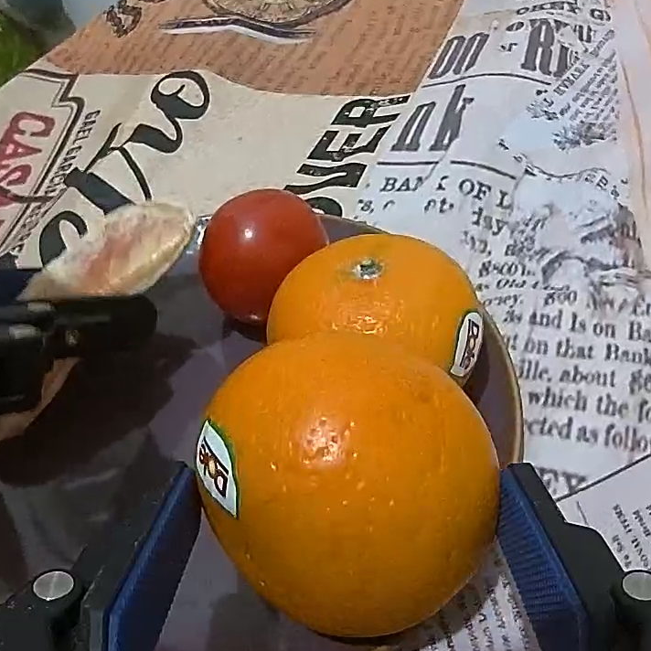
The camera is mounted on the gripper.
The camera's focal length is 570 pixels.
Operator: Can you tell me if the dimpled orange mandarin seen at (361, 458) is right or left of the dark plate seen at (16, 507) in this shot?
Robot: Right
Operator: Compared with the dark plate seen at (16, 507), is the dimpled orange mandarin closer to the camera or farther from it?
Robot: Closer
Operator: Does the width of the dimpled orange mandarin fall short of 96 millimeters? Write 1 for yes and 0 for no.
Robot: 1
